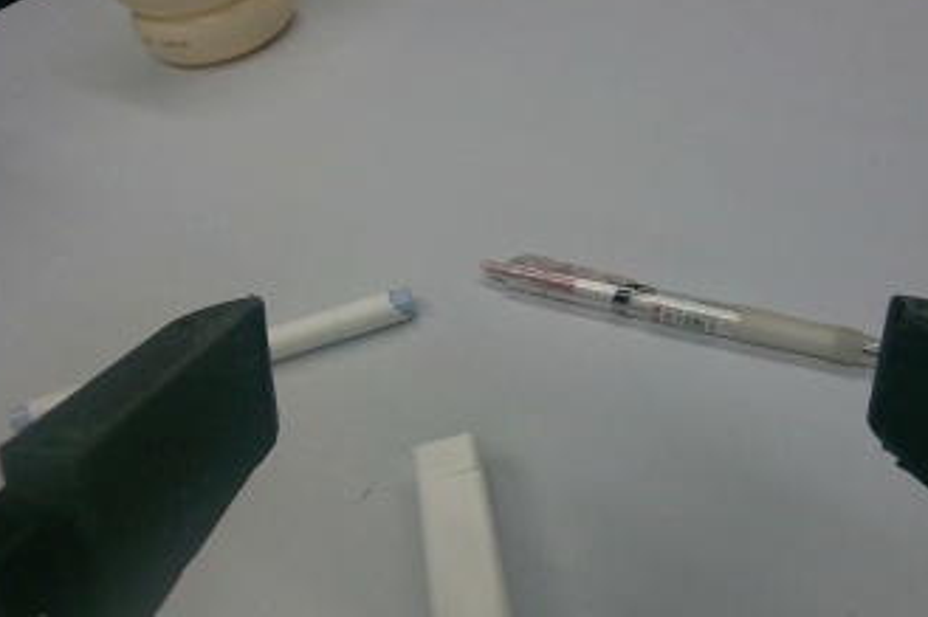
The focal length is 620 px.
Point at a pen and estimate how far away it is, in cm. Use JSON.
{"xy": [537, 274], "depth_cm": 22.9}
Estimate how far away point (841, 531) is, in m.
0.165
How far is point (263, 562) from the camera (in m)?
0.179
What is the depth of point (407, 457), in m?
0.195
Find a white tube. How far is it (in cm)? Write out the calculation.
Position in the image: (466, 576)
Edges: (425, 535), (492, 524)
Size in the image = sqrt((492 - 425)^2 + (535 - 524)^2) = 68 px
Physical size: about 1.8 cm
Distance = focal length * physical size / size in the image = 620 * 1.8 / 68 = 16.4 cm
